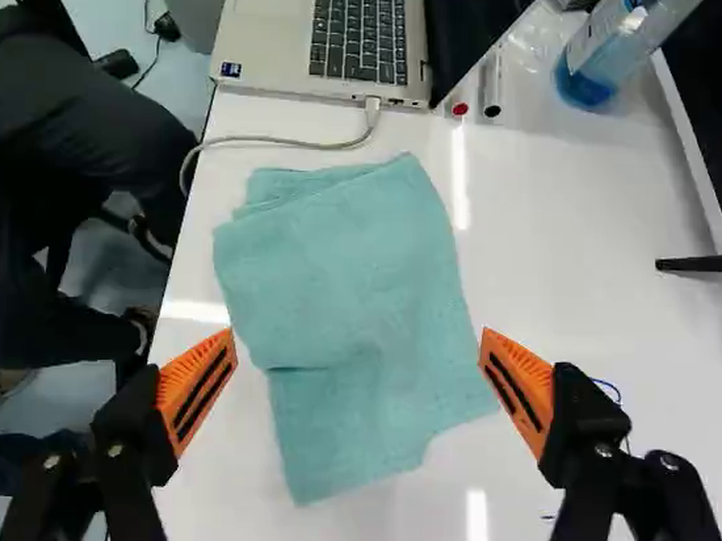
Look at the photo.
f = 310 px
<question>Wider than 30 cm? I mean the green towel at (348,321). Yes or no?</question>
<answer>no</answer>
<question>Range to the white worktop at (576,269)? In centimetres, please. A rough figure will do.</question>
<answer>It's about 29 cm away.</answer>
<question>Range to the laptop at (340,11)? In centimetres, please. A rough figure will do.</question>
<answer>It's roughly 35 cm from the lens.</answer>
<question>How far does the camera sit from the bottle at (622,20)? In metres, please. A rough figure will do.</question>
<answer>Estimated at 0.29 m.</answer>
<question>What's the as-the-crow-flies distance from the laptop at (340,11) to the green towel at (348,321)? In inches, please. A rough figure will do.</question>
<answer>About 14 in.</answer>
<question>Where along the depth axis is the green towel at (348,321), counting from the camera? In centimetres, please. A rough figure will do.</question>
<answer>22 cm.</answer>
